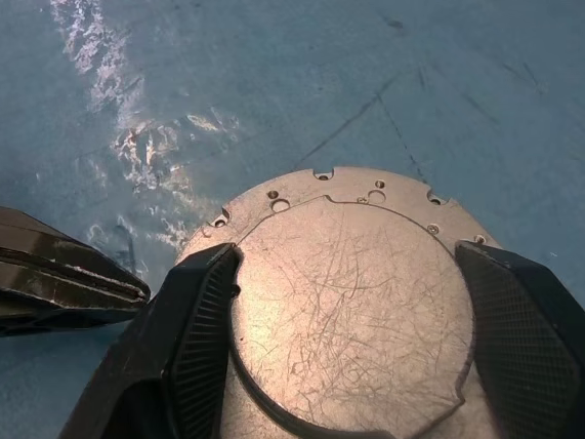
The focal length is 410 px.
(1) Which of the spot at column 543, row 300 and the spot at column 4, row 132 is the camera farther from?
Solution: the spot at column 4, row 132
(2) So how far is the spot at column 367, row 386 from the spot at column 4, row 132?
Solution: 188 millimeters
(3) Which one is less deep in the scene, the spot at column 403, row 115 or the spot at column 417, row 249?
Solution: the spot at column 417, row 249
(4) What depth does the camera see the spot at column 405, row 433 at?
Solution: 77 millimeters
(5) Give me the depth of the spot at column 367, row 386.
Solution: 82 millimeters
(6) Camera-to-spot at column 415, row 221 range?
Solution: 111 millimeters
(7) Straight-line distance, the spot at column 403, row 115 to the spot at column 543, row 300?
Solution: 138 millimeters
